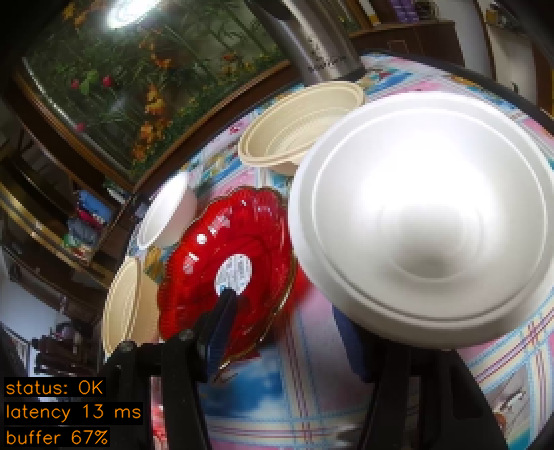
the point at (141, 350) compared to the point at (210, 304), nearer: point at (141, 350)
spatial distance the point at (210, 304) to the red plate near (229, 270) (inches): 1.4
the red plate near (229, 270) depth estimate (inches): 7.4
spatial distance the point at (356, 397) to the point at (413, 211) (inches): 4.7
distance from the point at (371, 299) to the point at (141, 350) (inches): 3.8
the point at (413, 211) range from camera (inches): 4.8
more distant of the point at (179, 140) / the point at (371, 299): point at (179, 140)
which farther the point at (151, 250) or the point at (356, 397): point at (151, 250)
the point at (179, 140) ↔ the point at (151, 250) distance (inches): 37.2
